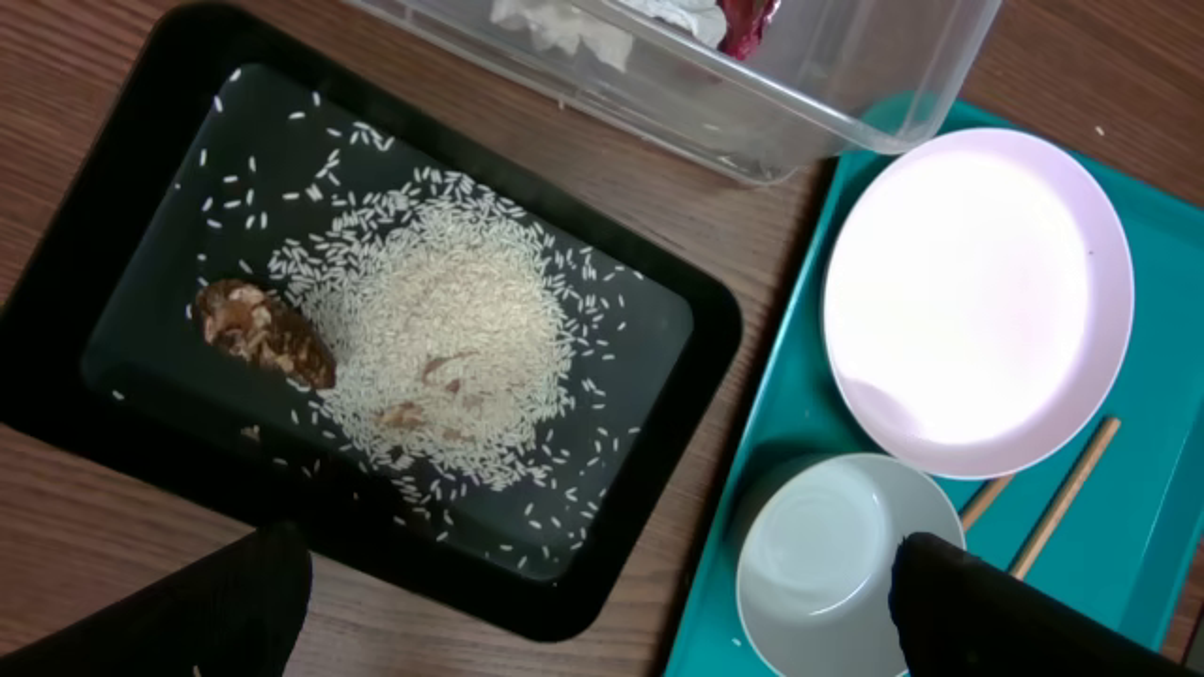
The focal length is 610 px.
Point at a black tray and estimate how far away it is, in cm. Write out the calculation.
Pixel: (123, 392)
Opposite edges: (71, 189), (653, 502)
Size in the image = √((653 − 71)² + (502 − 189)²) = 661 px
Actual size ≈ 27.1 cm
Distance = focal length × actual size ÷ size in the image = 610 × 27.1 ÷ 661 = 25.0 cm
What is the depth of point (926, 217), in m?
0.330
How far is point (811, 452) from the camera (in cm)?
33.4
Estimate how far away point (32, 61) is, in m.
0.257
